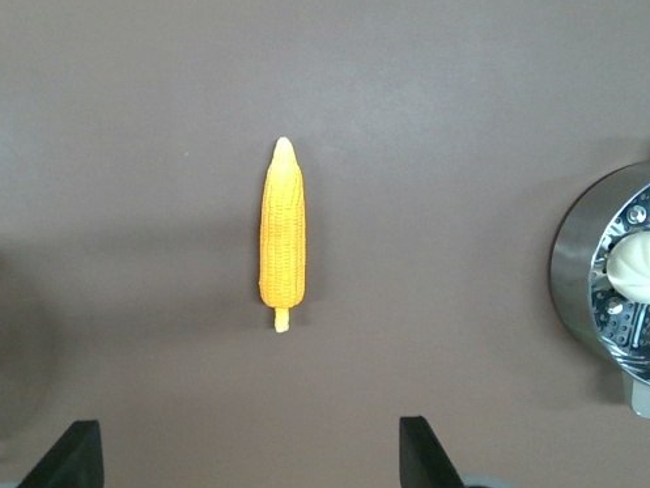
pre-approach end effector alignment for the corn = 0.01m right / 0.05m up
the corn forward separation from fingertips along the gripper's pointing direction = 0.36m
